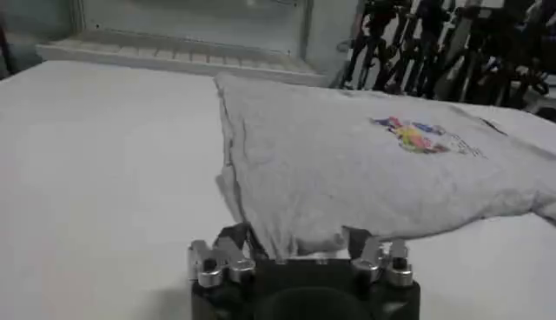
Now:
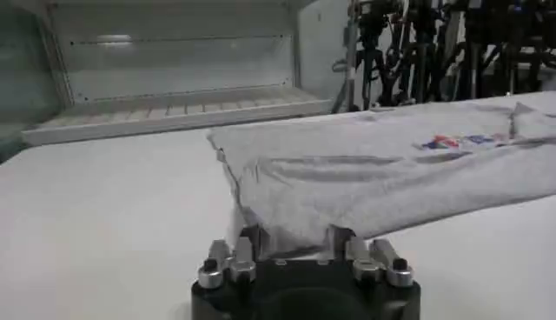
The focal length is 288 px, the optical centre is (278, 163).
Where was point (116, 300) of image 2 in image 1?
[119, 166]
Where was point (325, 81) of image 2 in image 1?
[328, 59]
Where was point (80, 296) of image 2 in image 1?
[96, 160]
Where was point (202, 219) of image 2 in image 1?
[186, 136]
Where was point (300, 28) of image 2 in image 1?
[315, 1]
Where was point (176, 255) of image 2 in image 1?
[163, 151]
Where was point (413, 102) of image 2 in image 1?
[405, 94]
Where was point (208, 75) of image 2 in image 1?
[219, 28]
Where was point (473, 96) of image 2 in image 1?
[461, 101]
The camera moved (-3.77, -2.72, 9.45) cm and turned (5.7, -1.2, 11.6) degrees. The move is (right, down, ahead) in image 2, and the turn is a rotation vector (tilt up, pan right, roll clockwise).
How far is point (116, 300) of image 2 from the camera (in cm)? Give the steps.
Same point in image 1: (119, 166)
Lens distortion: small
Without the rotation = (119, 166) rotated by (-5.7, 1.2, -11.6) degrees = (132, 226)
Shift in y = 226 - 300 = -74 px
Pixels from centre = 226 - 163 = 63 px
Depth = (focal length · move down - pixels from centre · move ahead) / shift = (288 · (-2.72) - 63 · 9.45) / (-74) = (-783.36 - 595.35) / (-74) = -1378.71 / (-74) = 18.6 cm
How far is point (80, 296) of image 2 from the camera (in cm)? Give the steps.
Same point in image 1: (96, 160)
Lens distortion: small
Without the rotation = (96, 160) rotated by (-5.7, 1.2, -11.6) degrees = (108, 224)
Shift in y = 224 - 296 = -72 px
Pixels from centre = 224 - 163 = 61 px
Depth = (focal length · move down - pixels from centre · move ahead) / shift = (288 · (-2.72) - 61 · 9.45) / (-72) = (-783.36 - 576.45) / (-72) = -1359.81 / (-72) = 18.9 cm
